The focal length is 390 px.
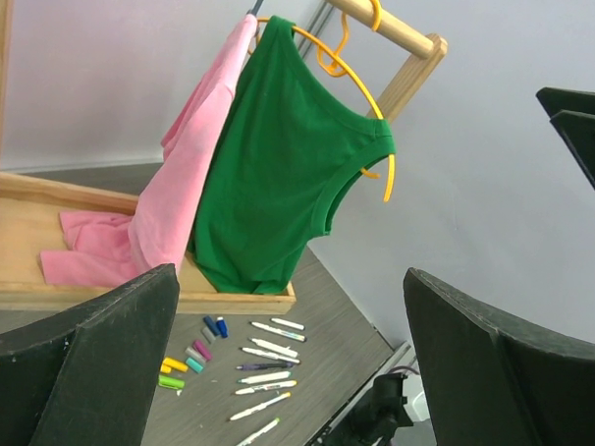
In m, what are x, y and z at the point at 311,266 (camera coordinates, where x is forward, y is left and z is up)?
(1.001, -0.037, -0.114)

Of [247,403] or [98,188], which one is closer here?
[247,403]

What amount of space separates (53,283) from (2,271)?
74 millimetres

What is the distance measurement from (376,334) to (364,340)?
0.173ft

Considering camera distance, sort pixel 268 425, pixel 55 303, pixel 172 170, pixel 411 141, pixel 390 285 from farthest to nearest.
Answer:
pixel 390 285, pixel 411 141, pixel 268 425, pixel 55 303, pixel 172 170

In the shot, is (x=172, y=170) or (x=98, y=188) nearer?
(x=172, y=170)

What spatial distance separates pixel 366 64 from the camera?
0.914 m

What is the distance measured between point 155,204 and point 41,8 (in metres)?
0.415

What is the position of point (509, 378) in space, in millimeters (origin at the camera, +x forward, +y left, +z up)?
(76, -42, -31)

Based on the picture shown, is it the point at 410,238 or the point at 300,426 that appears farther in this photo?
the point at 410,238

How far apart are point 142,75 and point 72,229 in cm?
33.3

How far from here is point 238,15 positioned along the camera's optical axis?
80.9 centimetres

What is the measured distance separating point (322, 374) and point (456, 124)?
59.6 centimetres

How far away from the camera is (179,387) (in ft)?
2.005

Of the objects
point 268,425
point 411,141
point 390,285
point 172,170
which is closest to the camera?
point 172,170

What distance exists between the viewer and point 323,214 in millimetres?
600

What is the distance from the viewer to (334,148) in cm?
56.2

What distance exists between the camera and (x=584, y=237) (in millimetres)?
718

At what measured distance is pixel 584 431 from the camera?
0.060 m

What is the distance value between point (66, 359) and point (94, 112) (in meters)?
0.811

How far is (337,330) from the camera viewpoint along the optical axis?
89.6cm

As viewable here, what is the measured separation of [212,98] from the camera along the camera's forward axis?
352 mm

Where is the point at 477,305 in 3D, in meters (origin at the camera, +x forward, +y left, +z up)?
(0.101, -0.047, -0.022)
